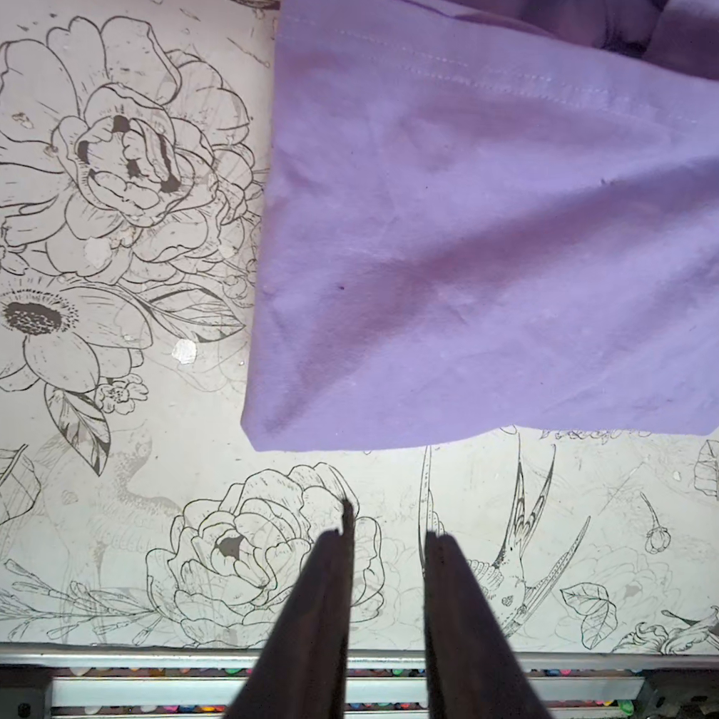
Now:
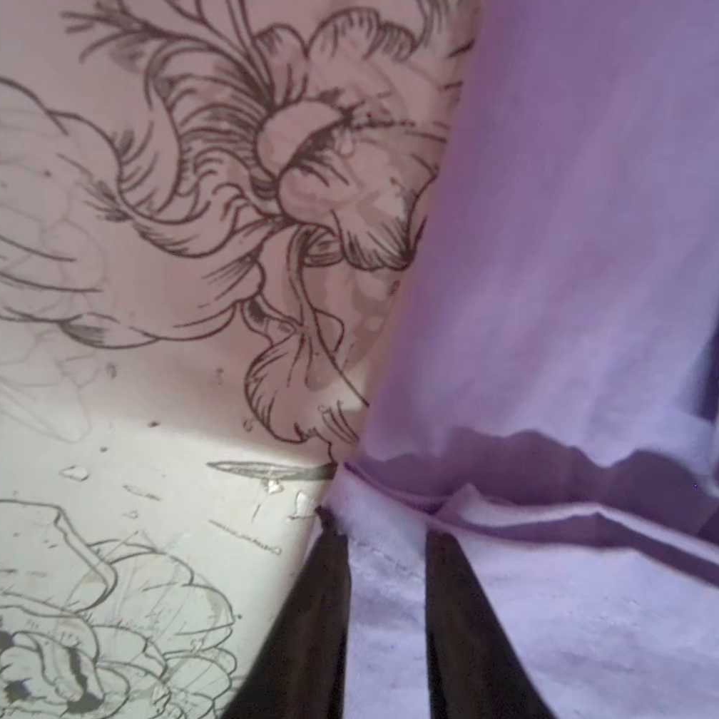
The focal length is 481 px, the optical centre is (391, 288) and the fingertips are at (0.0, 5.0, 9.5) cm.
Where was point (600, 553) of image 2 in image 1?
[434, 14]
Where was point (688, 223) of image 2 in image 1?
out of view
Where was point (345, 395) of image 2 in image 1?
out of view
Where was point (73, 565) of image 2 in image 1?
[158, 67]
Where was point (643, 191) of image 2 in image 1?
out of view
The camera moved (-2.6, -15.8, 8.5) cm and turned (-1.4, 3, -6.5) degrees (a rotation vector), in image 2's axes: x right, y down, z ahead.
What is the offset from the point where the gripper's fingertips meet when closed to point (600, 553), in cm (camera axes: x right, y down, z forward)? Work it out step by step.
Match in image 1: (434, 14)
Lens distortion: small, but non-square pixels can throw off triangulation
Estimated depth ≈ 10.7 cm
Right of the camera ≈ 4.7 cm
Down from the camera ≈ 5.5 cm
From the fingertips = (right, down, depth) - fingertips = (4.7, 5.5, 10.7) - (0.0, 5.0, 9.5) = (4.7, 0.5, 1.2) cm
Between the fingers? maybe
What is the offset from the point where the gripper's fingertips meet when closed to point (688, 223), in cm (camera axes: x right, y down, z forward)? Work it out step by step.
Match in image 1: out of view, so can't triangulate
Estimated depth ≈ 8.8 cm
Right of the camera = (x - centre x) × depth / focal length = (688 - 391) × 8.8 / 481 = 5.4 cm
Down from the camera = (y - centre y) × depth / focal length = (223 - 288) × 8.8 / 481 = -1.2 cm
From the fingertips = (right, down, depth) - fingertips = (5.4, -1.2, 8.8) - (0.0, 5.0, 9.5) = (5.4, -6.2, -0.7) cm
Between the fingers? no
